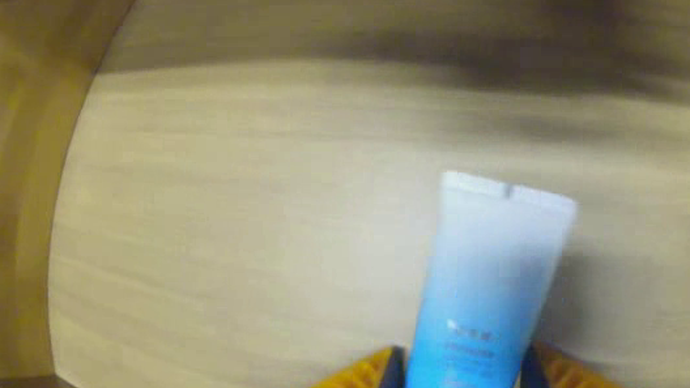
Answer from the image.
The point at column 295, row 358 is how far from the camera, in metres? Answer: About 0.156 metres from the camera.
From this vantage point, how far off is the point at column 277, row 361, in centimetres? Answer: About 15.8 centimetres from the camera.
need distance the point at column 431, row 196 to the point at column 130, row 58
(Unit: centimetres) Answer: Roughly 21.0 centimetres in a straight line.
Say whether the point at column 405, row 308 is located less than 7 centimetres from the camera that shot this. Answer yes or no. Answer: no
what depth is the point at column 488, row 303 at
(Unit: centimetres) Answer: 10.1 centimetres, roughly.
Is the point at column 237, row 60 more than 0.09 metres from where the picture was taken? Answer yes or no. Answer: yes
